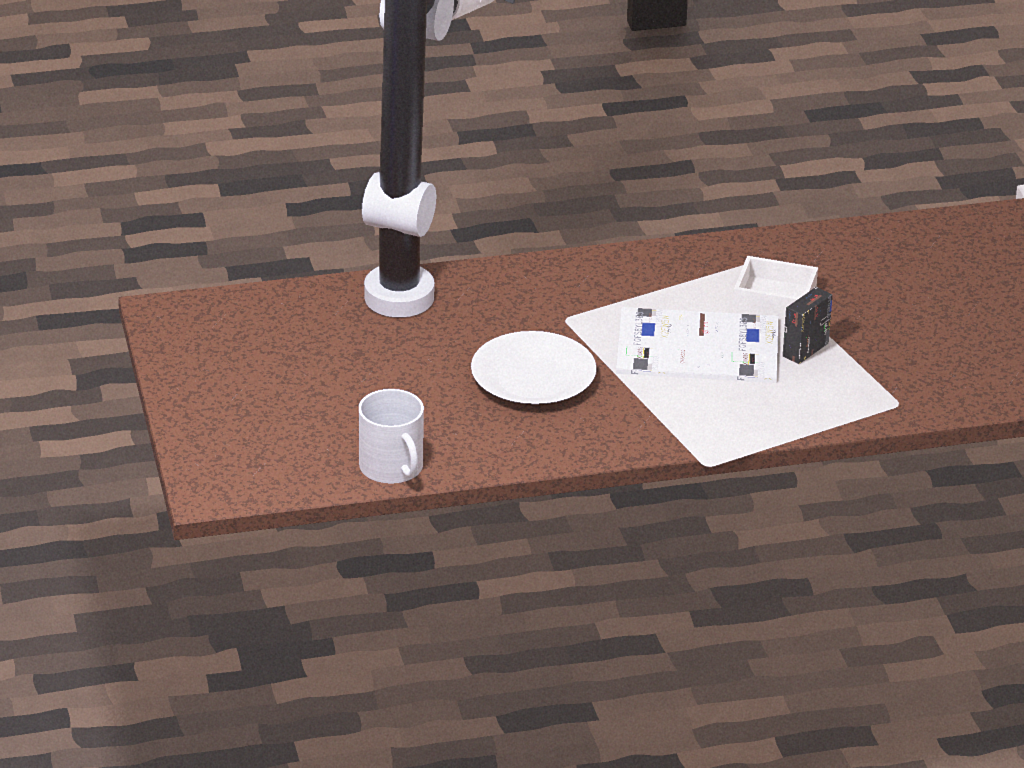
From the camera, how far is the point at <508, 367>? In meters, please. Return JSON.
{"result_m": 5.38}
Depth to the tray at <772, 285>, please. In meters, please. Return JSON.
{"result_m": 5.57}
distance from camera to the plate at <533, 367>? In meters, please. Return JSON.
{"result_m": 5.38}
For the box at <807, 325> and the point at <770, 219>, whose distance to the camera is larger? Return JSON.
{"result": "point at <770, 219>"}
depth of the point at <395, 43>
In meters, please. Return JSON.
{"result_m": 5.26}
